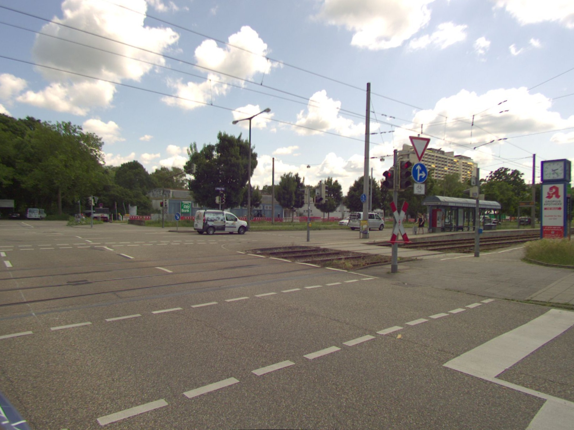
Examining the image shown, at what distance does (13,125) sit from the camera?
2514 inches

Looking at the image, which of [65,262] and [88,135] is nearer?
[65,262]

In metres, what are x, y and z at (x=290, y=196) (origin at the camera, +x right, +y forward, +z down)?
(0.56, 54.55, -2.68)

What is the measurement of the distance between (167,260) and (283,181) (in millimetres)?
44021

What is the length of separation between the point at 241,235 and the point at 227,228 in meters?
2.51

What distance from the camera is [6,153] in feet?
195

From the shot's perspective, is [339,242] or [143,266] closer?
[143,266]

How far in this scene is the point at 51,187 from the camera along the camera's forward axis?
6691 centimetres

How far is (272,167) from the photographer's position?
5317 centimetres

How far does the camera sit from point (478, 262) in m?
11.8

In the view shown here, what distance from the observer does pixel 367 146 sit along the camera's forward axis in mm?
25272

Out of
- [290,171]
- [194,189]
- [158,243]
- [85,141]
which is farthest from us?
[85,141]

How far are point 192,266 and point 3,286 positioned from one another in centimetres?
444

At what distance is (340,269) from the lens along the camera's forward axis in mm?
10385

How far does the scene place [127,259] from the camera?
455 inches

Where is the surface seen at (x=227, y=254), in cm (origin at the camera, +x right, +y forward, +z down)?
(-227, 1349, 146)

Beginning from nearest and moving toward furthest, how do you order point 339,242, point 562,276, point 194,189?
1. point 562,276
2. point 339,242
3. point 194,189

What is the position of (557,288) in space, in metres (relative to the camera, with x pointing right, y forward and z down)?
(5.69, 7.78, 1.52)

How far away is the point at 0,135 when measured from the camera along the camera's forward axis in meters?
56.2

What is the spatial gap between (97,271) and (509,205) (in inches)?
2181

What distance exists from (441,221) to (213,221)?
64.8 ft

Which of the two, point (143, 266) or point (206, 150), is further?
point (206, 150)

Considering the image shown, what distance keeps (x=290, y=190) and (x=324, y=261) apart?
139 ft
